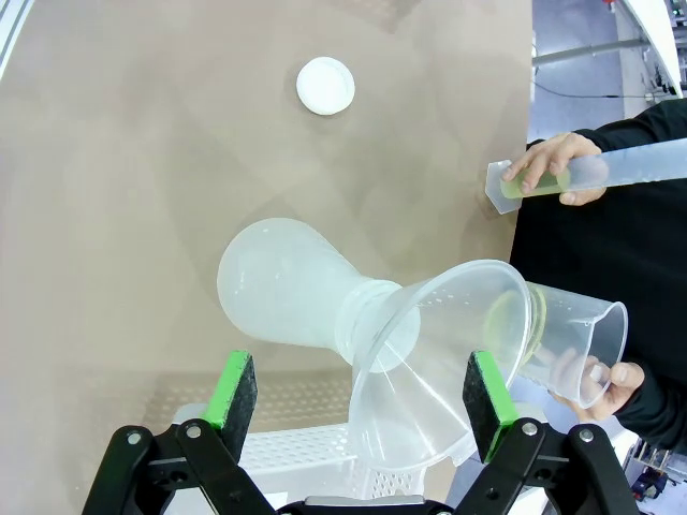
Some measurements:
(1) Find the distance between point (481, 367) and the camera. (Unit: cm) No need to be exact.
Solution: 12
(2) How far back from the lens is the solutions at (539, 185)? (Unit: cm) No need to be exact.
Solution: 36
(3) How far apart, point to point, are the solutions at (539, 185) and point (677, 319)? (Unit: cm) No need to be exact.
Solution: 25
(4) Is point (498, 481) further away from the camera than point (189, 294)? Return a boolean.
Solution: False
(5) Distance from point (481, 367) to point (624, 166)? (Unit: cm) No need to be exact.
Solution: 28
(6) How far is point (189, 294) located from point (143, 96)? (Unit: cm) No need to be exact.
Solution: 17
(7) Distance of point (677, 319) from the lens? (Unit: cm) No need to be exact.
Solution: 34
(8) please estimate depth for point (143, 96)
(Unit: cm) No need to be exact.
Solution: 26
